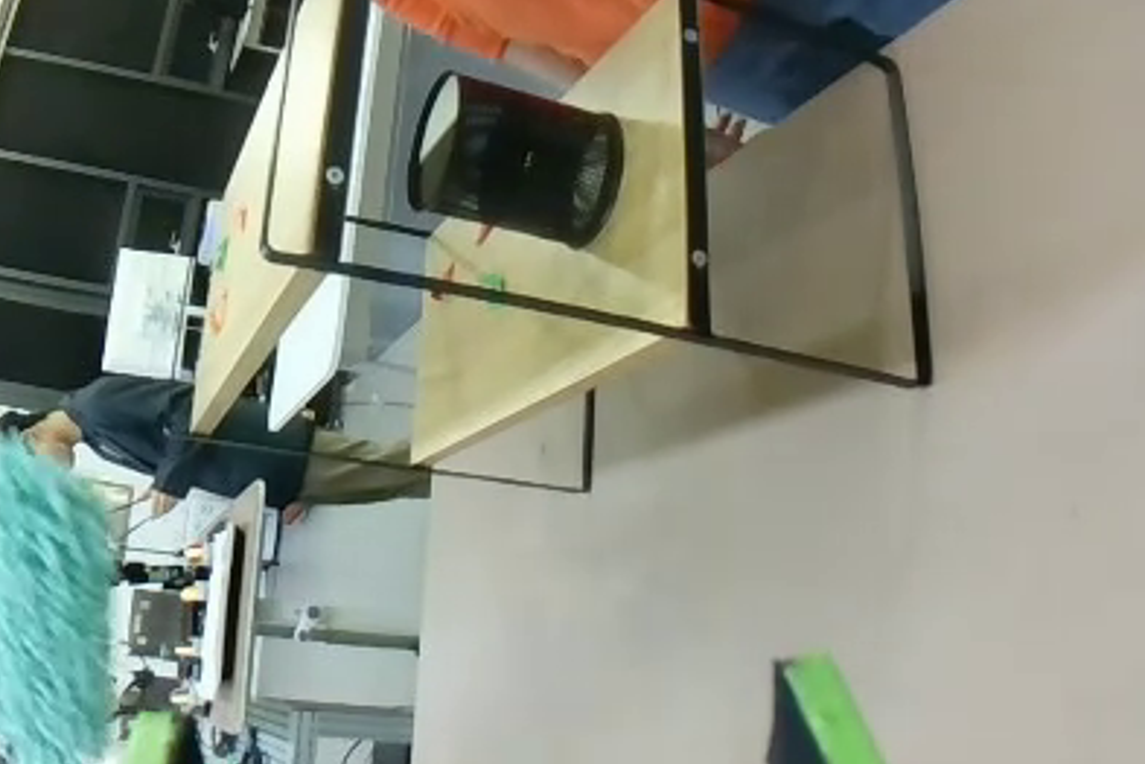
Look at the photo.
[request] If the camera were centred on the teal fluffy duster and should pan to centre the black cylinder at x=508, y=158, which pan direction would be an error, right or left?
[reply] left
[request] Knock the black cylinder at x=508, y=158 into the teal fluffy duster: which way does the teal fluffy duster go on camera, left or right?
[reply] left
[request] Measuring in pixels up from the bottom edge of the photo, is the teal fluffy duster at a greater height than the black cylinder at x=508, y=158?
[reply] no
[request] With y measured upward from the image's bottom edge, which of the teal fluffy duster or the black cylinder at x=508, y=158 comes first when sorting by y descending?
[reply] the black cylinder
